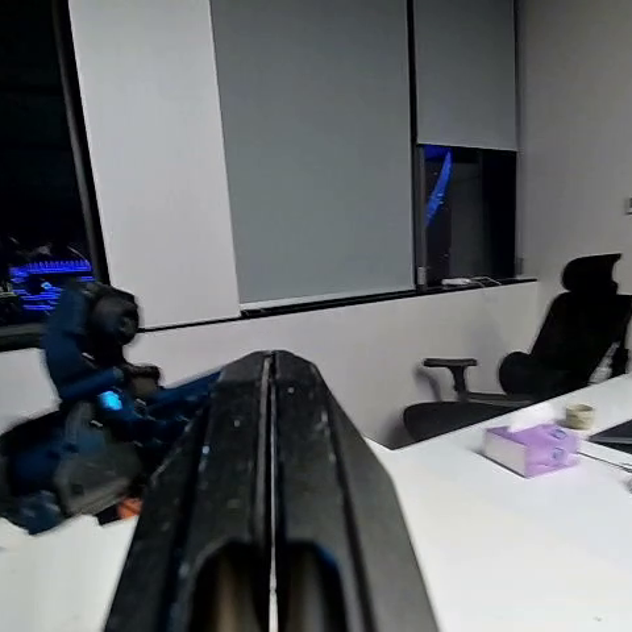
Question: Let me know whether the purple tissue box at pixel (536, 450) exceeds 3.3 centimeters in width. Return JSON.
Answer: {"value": true}

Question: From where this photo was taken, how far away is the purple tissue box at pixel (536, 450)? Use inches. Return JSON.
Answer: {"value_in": 26.1}

